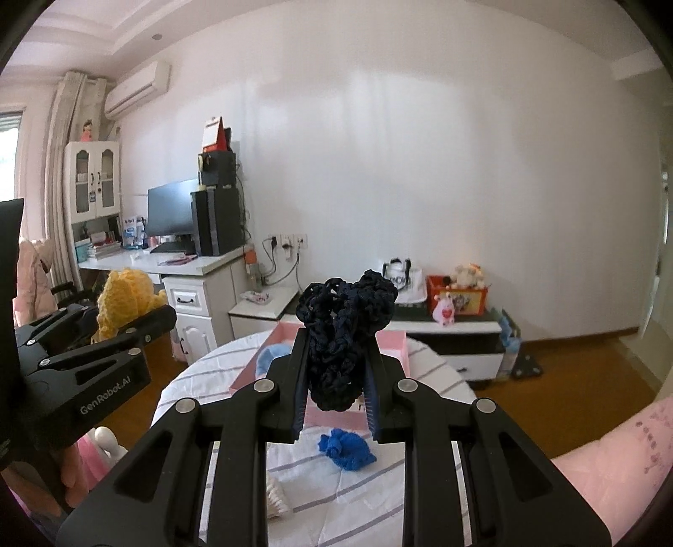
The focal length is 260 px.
Operator: So how much further back is the surface at (193,214) than the surface at (444,408), then?
A. 1.29 m
B. 0.65 m
C. 0.33 m
D. 2.54 m
Robot: A
Operator: What's the z-distance of the surface at (245,334) from the camera?
A. 1.45 m
B. 0.90 m
Robot: A
Operator: Determine whether the surface at (348,471) is positioned farther from the camera than the surface at (155,382).
A. Yes
B. No
Robot: B
Operator: Not the pixel distance, the real one: how far is the surface at (193,214) from the surface at (348,471)?
A. 1.49 m
B. 10.46 m
C. 5.47 m
D. 2.86 m
Robot: A
Operator: What's the camera's distance to the surface at (383,182)?
A. 1.42 m
B. 0.83 m
C. 2.42 m
Robot: A
Operator: Depth estimate for the surface at (423,311), please.
A. 1.41 m
B. 2.34 m
Robot: A
Operator: distance from the surface at (245,334) to the surface at (444,408)?
A. 0.74 m
B. 0.35 m
C. 1.53 m
Robot: C
Operator: So how far is the surface at (423,311) from the surface at (155,382)?
A. 1.80 m
B. 0.90 m
Robot: A
